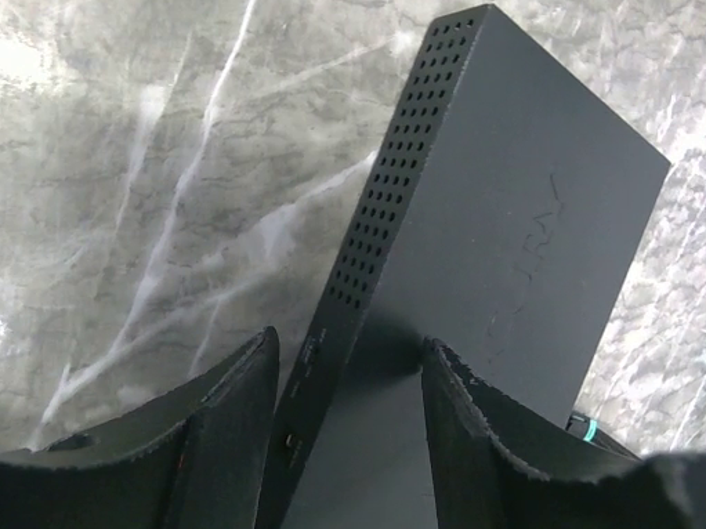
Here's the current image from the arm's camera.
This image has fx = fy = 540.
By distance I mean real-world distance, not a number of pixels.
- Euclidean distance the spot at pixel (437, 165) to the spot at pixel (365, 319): 44 mm.
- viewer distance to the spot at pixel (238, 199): 144 mm.
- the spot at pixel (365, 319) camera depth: 140 mm.
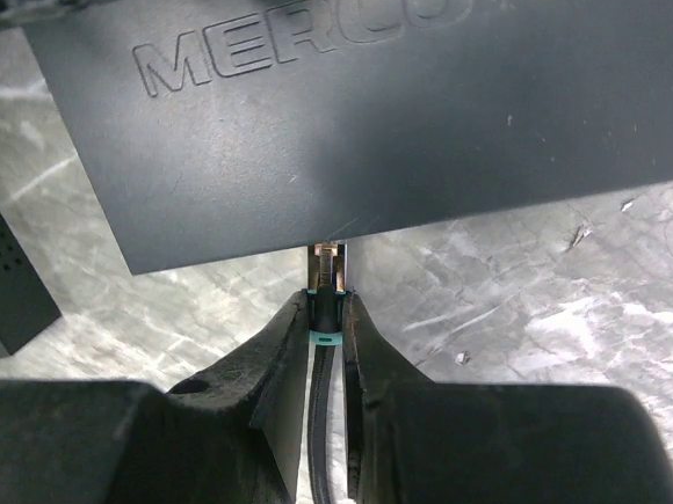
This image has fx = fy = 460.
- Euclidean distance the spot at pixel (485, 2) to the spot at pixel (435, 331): 101 mm.
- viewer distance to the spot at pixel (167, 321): 166 mm.
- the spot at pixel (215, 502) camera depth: 55 mm.
